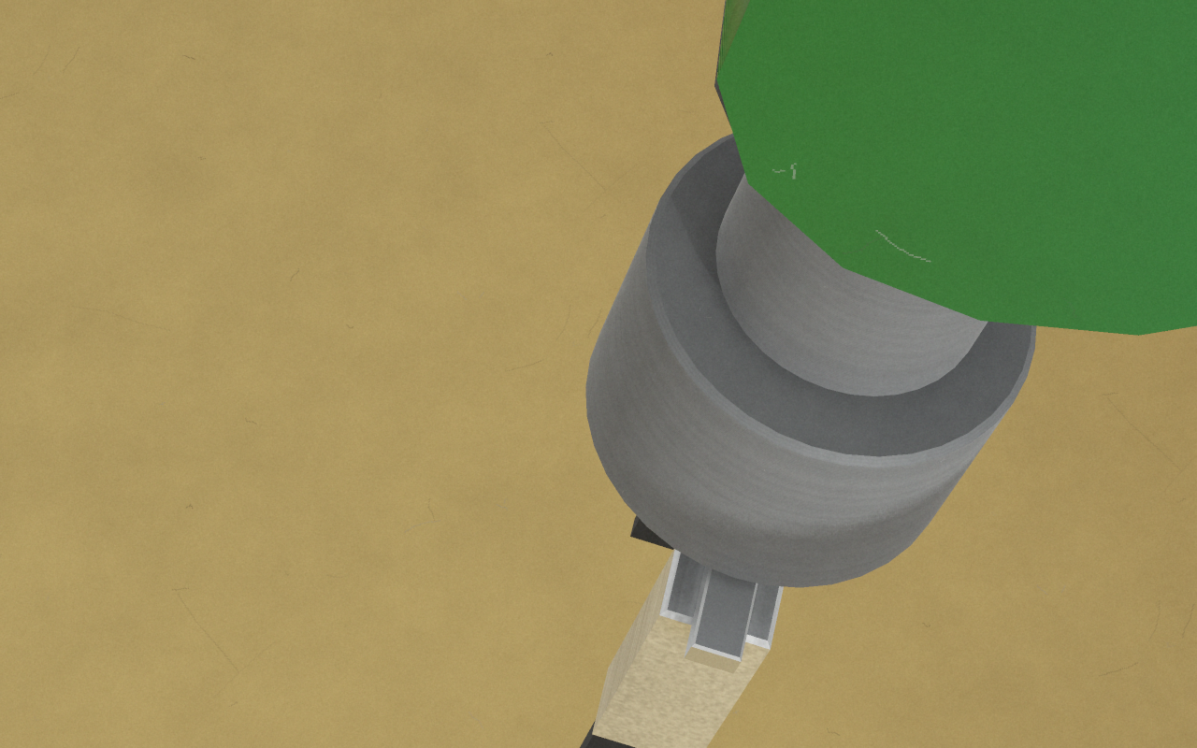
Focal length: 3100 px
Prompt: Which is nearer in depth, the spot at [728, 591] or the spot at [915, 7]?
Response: The spot at [915, 7].

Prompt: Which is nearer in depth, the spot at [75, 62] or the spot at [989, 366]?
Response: The spot at [989, 366].

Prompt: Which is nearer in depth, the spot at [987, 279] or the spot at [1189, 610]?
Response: The spot at [987, 279].

